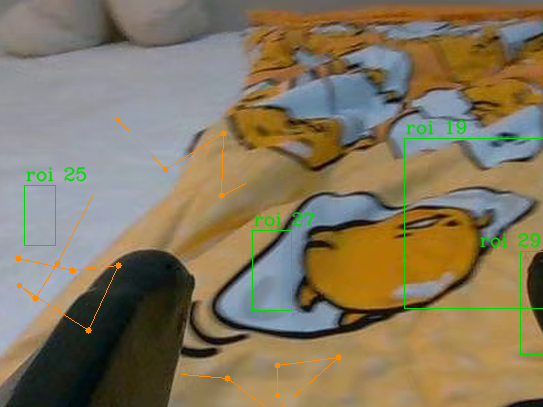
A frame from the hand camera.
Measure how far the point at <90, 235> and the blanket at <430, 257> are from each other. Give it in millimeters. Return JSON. {"result_mm": 313}
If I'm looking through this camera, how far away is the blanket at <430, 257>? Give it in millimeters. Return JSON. {"result_mm": 376}
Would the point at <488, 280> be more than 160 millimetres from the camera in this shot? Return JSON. {"result": true}
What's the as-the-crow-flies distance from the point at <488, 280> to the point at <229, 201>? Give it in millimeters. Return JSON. {"result_mm": 196}
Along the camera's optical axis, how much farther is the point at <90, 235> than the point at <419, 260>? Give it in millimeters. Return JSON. {"result_mm": 142}
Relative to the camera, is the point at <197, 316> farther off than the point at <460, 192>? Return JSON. {"result": false}
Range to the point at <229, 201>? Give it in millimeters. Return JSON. {"result_mm": 414}
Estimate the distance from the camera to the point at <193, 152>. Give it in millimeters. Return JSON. {"result_mm": 476}
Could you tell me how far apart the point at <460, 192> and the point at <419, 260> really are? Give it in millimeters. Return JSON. {"result_mm": 106}
